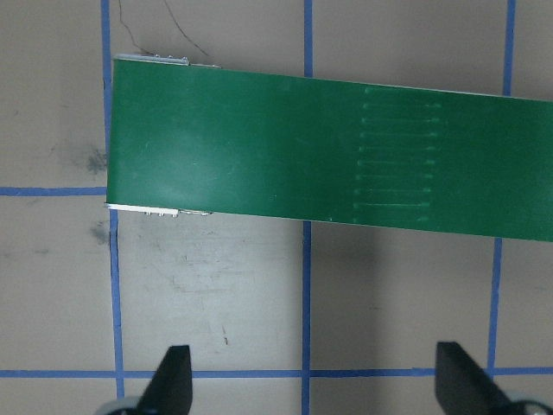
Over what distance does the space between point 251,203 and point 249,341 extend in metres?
0.197

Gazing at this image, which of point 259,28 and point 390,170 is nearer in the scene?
point 390,170

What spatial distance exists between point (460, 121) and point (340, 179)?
141 mm

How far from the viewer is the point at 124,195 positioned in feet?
1.383

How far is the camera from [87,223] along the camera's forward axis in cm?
49.6

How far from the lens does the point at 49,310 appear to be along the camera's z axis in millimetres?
505

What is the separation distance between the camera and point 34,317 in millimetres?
506

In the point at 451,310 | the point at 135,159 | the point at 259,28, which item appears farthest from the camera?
the point at 451,310

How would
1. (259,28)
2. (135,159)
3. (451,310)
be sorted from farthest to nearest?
(451,310), (259,28), (135,159)

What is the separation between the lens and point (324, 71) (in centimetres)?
48.2

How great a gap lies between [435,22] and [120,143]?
0.391m

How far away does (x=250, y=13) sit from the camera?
18.72 inches

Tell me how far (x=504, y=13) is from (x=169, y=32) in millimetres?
402

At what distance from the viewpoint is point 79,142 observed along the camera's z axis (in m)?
0.487

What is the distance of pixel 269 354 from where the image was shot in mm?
514

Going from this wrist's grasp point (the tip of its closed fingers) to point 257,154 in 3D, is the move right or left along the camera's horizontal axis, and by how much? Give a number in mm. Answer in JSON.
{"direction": "left", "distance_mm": 36}

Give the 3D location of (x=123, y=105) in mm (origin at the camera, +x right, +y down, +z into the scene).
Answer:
(-163, -106, 414)

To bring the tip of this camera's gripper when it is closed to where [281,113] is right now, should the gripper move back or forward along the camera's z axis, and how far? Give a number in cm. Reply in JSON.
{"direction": "forward", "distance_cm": 25.8}

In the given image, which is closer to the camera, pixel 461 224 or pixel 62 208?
pixel 461 224

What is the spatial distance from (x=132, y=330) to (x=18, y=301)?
0.148m

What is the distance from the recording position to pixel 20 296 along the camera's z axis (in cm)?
50.3

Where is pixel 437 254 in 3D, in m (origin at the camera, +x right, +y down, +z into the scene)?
(0.199, 0.060, 0.505)

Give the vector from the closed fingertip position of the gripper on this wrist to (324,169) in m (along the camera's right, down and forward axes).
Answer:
(0.035, -0.098, 0.262)

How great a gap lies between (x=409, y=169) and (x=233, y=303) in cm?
26.8

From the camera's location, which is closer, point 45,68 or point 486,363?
point 45,68

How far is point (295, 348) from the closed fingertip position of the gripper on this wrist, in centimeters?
37.4

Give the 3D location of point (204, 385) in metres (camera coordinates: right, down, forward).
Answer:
(-0.098, 0.231, 0.517)
